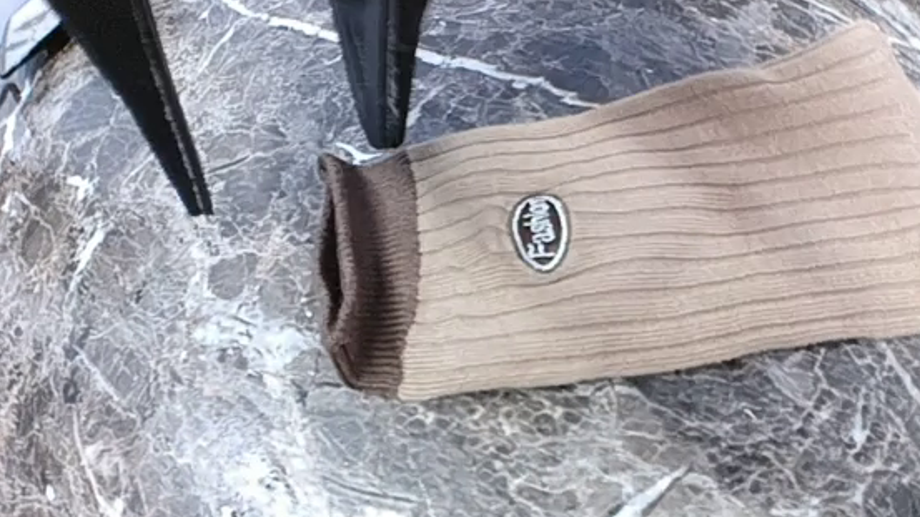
Query: A crop window is centered on the tan sock at pixel <791, 201>. To re-center it on the oval badge at pixel <539, 218>, which way should it slide, left or right?
Result: left
Query: Sweeping your eyes right to left across the picture, which one do you see second, the tan sock at pixel <791, 201> or the oval badge at pixel <539, 218>?
Result: the oval badge
